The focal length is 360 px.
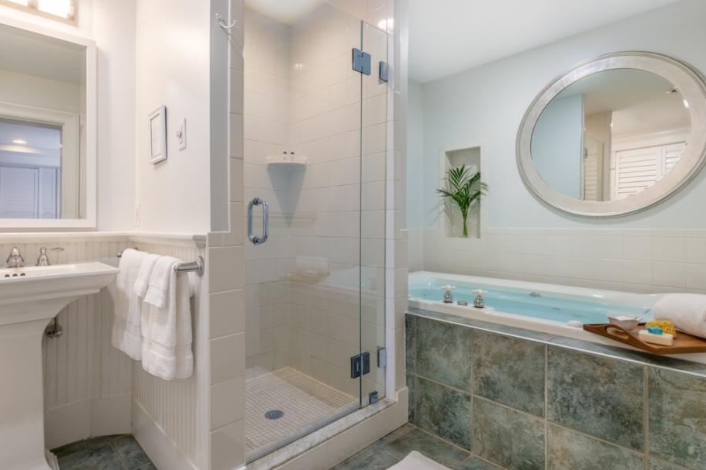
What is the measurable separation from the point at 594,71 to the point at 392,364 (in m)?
2.61

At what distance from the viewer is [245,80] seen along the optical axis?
1413mm

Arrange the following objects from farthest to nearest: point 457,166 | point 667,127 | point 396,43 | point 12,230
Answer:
point 457,166, point 667,127, point 396,43, point 12,230

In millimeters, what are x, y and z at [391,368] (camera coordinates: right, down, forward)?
(194, 717, 2077)

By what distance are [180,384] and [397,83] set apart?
1.83m

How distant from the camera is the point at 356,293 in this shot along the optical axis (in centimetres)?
205

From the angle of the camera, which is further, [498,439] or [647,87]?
[647,87]

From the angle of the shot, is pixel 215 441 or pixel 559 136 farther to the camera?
pixel 559 136

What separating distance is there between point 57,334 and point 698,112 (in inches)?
155

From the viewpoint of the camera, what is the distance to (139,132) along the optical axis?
1.88 metres

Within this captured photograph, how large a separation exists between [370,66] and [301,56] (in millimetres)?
383

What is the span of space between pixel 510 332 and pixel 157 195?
5.87 feet

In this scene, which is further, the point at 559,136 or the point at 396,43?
the point at 559,136

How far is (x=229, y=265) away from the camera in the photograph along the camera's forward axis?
133 centimetres

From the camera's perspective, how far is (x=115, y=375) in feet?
6.17

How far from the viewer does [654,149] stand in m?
2.69

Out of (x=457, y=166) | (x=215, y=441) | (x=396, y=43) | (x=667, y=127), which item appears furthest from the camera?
(x=457, y=166)

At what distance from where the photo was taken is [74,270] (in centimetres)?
146

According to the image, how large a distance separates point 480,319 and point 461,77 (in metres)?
2.51

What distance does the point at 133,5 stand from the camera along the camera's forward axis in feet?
6.21

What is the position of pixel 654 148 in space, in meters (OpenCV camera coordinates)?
(2.03, -0.61, 2.69)

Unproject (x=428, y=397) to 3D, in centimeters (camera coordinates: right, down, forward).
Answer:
(38, 85, 204)

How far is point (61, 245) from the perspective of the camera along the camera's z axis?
1.69m
